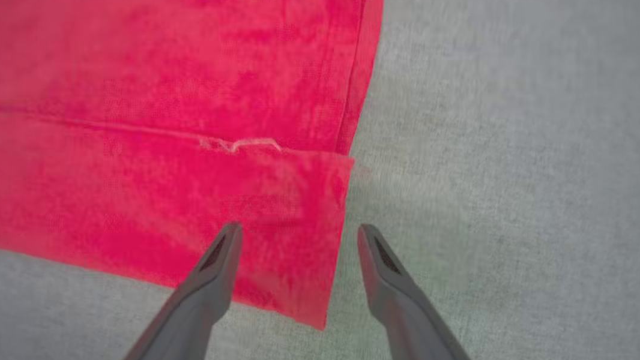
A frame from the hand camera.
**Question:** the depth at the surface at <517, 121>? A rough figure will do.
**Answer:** about 7in

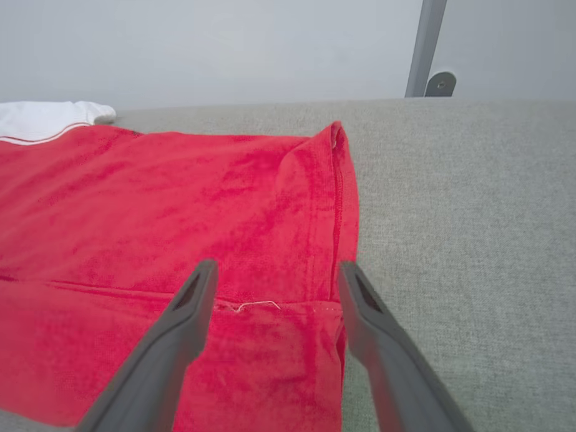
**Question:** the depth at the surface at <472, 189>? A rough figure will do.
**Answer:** about 9in

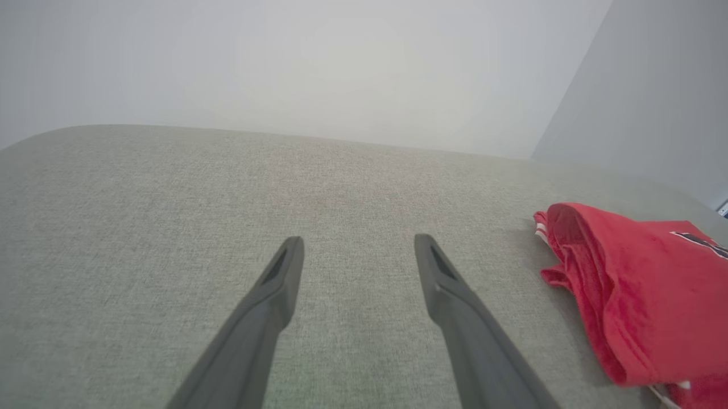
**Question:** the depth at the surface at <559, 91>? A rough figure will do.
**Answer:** about 25in

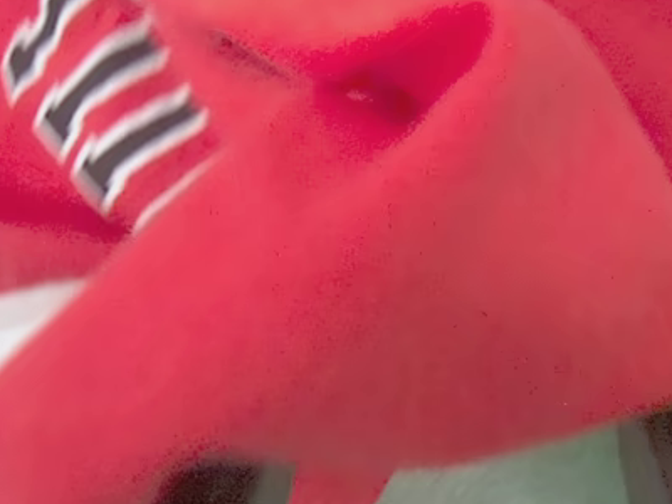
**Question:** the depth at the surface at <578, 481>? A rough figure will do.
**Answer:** about 6in

